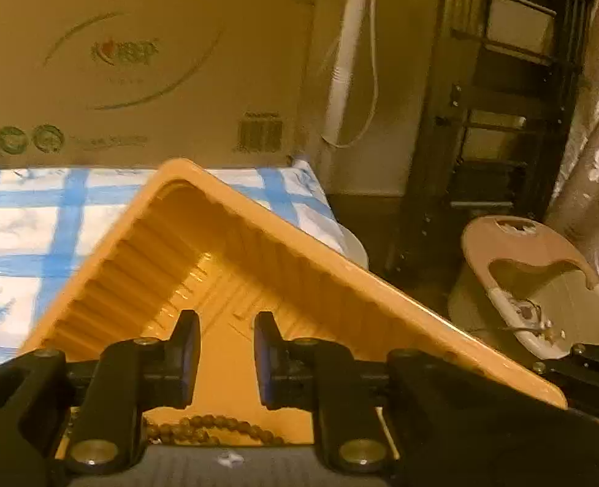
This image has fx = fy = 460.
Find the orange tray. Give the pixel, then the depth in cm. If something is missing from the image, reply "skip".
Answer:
(303, 275), 25.1 centimetres
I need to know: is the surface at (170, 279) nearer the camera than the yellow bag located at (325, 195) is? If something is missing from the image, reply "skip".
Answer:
skip
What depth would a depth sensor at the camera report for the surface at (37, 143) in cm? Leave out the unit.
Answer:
46.6
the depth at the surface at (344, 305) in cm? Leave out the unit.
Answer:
24.3
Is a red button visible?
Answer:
no
